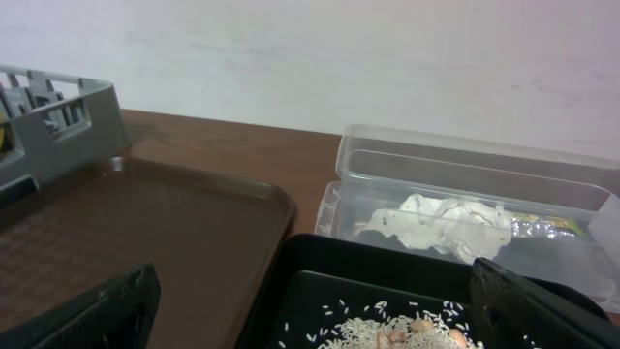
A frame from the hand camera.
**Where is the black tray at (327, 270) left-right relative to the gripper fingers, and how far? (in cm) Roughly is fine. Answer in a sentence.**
The lateral move that lines the hand up with the black tray at (327, 270) is 2cm to the right.

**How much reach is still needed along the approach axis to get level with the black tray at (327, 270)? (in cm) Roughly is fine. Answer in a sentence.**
The fingertips would draw level with the black tray at (327, 270) after a forward move of 17cm.

